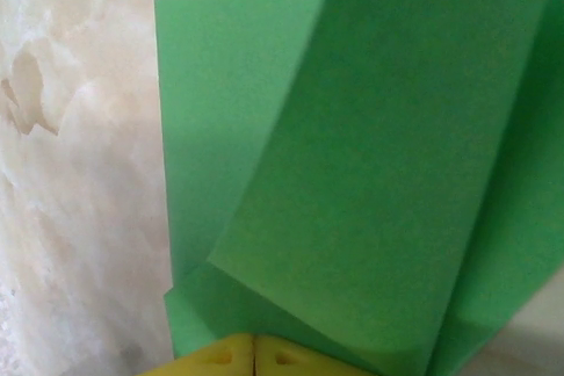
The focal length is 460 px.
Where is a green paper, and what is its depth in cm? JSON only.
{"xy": [349, 229], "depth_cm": 6.6}
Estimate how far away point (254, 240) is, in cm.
7.9
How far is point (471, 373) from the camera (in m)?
0.062
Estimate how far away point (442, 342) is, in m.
0.063
